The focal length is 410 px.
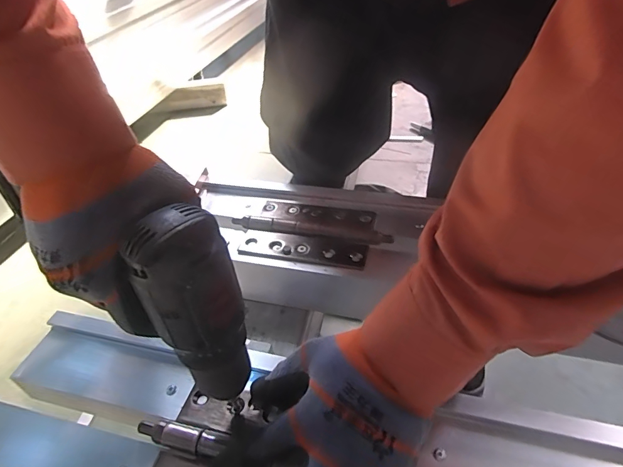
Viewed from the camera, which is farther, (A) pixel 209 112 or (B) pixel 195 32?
(B) pixel 195 32

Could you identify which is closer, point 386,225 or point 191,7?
point 386,225

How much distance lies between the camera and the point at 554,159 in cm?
15.8

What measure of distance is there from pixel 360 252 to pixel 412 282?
0.194 m

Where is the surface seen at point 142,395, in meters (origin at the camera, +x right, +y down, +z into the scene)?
(-0.150, 0.143, 0.359)

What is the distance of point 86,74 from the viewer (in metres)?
0.219

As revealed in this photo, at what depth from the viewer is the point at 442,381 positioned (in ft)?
0.857

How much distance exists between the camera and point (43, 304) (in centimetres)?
123.1

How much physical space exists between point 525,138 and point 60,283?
24.9cm

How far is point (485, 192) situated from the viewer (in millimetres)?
196

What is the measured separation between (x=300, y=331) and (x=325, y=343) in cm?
15.5

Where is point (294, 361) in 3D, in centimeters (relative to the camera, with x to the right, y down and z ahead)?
(-1.4, 10.0, 31.8)

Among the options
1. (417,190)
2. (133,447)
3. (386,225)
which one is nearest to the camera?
(133,447)

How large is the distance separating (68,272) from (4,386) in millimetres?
1134

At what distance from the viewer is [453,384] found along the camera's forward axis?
0.865 ft

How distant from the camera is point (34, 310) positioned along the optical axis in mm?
1216

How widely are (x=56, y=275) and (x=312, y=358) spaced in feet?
0.580

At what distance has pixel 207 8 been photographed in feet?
8.170

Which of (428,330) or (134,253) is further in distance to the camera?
(428,330)

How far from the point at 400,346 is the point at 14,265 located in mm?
1486

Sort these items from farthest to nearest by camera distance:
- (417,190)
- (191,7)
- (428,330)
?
(191,7) > (417,190) > (428,330)

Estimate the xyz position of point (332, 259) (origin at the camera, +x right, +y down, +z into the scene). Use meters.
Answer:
(0.023, 0.029, 0.451)

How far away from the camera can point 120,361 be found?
0.382m
